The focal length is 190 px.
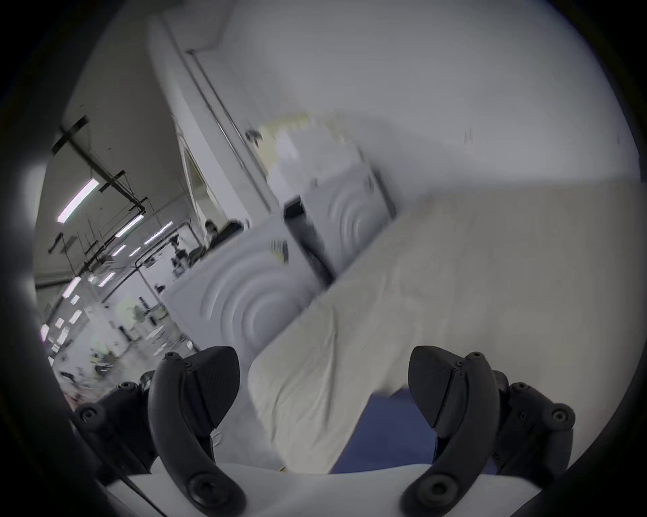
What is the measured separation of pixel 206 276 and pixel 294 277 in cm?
35.5

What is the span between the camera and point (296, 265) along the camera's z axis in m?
0.80

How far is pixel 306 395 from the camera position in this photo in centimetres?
34.6

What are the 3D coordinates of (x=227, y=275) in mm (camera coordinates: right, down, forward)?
(-346, 58, 627)

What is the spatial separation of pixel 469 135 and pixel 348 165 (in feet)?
2.33

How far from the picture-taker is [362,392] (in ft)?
0.98

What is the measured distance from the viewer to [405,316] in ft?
1.35

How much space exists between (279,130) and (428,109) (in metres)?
0.85

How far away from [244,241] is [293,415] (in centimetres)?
58.1

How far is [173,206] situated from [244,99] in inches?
174.53

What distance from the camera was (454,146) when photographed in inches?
28.33

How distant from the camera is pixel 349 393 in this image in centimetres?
30.9

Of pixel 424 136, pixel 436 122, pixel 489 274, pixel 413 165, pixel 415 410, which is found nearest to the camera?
pixel 415 410

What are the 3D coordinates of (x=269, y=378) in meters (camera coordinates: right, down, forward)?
(-0.152, 0.329, 0.447)

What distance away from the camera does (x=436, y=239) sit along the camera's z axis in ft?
2.03

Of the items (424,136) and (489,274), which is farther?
(424,136)

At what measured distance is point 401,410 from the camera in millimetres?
222

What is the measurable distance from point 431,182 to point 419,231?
1.448 ft

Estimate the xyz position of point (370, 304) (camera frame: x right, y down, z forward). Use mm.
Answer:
(132, 128, 522)

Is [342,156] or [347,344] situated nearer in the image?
[347,344]

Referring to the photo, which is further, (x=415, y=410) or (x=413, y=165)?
(x=413, y=165)

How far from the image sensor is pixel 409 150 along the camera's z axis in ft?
3.01

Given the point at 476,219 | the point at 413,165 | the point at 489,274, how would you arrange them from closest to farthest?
the point at 489,274 → the point at 476,219 → the point at 413,165
